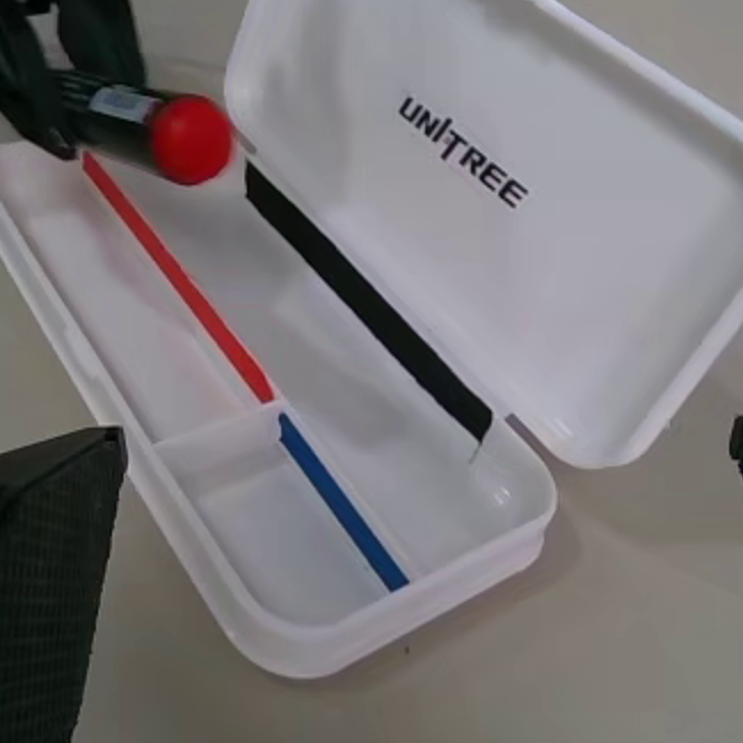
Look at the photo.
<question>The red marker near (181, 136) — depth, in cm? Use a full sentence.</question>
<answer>Along the camera's viewing axis, the red marker near (181, 136) is 24.0 cm out.</answer>
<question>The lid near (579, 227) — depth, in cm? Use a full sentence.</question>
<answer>Along the camera's viewing axis, the lid near (579, 227) is 23.6 cm out.</answer>
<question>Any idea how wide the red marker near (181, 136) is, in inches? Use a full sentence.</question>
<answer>The estimated width of the red marker near (181, 136) is 0.8 in.</answer>
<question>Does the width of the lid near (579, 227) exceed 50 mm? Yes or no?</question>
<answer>yes</answer>
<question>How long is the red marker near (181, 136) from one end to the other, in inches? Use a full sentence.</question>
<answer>A ruler laid along the red marker near (181, 136) would read about 1.8 in.</answer>
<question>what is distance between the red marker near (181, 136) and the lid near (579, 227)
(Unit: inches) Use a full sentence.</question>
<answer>The 3D distance between the red marker near (181, 136) and the lid near (579, 227) comes to 4.2 in.</answer>
